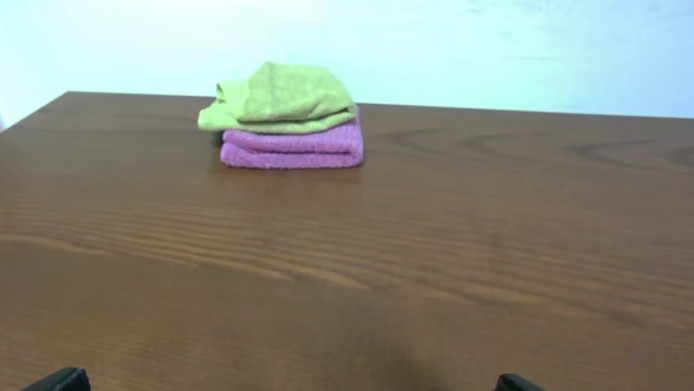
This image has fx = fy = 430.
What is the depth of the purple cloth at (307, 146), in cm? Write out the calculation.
Physical span ≈ 14.8 cm
Opposite edges: (221, 157), (362, 140)
Apparent span = sqrt((362 - 221)^2 + (157 - 140)^2) = 142 px
Depth = focal length * physical span / apparent span = 430 * 14.8 / 142 = 44.8 cm
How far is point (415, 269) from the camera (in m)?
0.334
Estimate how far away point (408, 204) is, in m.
0.400
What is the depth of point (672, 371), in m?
0.255
